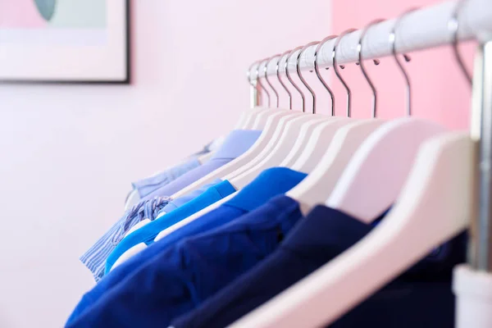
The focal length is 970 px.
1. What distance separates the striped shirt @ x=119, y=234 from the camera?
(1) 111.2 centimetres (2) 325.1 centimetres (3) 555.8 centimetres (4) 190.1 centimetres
1
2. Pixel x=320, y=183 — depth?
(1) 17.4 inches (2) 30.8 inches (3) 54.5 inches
2
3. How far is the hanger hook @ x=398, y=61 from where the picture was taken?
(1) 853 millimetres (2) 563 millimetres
1
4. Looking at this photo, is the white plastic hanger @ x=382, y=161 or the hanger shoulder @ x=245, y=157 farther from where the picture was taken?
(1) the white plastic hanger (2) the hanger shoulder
2
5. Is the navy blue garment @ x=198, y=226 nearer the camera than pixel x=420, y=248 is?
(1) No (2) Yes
1
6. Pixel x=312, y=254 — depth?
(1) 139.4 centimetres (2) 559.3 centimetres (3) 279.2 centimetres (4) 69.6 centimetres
4
